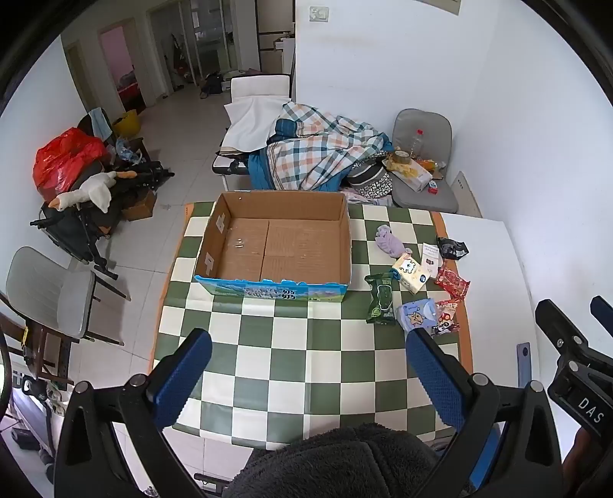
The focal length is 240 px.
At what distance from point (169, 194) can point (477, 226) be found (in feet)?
6.98

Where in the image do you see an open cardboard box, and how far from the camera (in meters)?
(276,245), 0.623 meters

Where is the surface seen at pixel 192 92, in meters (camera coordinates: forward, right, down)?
(2.985, -2.064, -2.988)

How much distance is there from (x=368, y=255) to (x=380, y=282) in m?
0.11

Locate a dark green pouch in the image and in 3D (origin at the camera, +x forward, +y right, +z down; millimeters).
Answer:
(380, 300), at (514, 164, 92)

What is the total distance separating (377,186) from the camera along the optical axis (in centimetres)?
118.0

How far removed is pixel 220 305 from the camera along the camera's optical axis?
0.55m

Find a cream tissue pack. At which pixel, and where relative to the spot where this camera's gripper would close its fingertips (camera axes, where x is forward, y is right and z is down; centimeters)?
[412,268], offset (42.2, 26.2, -1.6)

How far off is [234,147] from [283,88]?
47.6 centimetres

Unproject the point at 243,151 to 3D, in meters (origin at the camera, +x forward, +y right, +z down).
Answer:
(1.178, -0.364, -0.610)

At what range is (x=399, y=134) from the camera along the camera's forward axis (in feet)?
3.72

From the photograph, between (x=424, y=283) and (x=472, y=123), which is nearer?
(x=424, y=283)

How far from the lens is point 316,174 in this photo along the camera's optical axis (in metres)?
1.11

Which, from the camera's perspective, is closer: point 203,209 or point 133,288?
point 203,209

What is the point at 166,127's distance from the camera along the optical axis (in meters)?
2.35

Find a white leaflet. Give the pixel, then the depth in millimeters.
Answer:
[431, 256], 617 millimeters

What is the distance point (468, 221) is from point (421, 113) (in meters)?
0.76

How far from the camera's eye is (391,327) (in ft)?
1.72

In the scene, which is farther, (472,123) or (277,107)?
(277,107)

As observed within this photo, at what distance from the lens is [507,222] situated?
0.72 m

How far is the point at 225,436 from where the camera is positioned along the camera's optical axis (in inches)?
15.60
